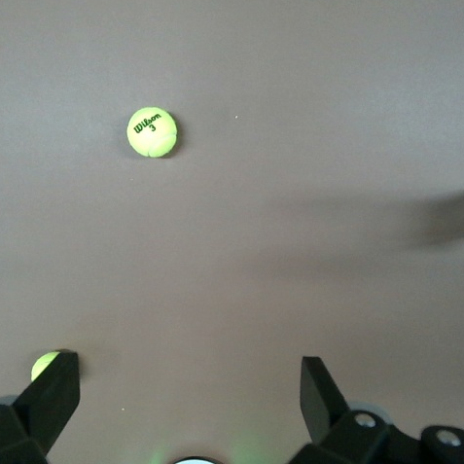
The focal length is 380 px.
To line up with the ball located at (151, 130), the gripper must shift left.
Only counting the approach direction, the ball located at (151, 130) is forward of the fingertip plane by 35.5 cm.
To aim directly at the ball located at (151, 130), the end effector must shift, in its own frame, up.
